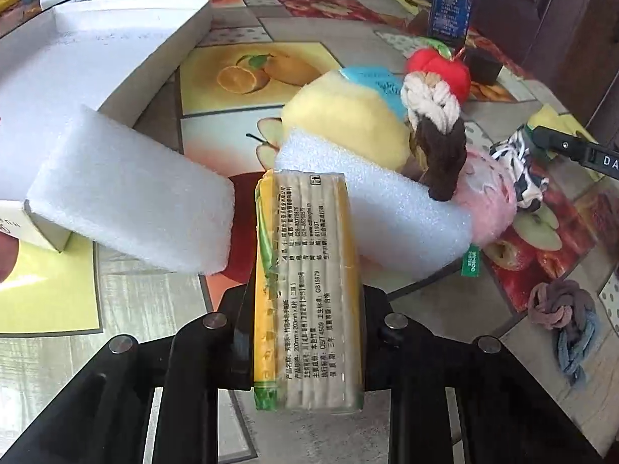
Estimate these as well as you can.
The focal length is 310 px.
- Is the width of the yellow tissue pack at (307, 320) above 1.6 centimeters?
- Yes
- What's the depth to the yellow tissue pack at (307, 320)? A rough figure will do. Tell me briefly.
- The yellow tissue pack at (307, 320) sits about 7 centimeters away.
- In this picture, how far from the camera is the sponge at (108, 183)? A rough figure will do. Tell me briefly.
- That's 11 centimeters.
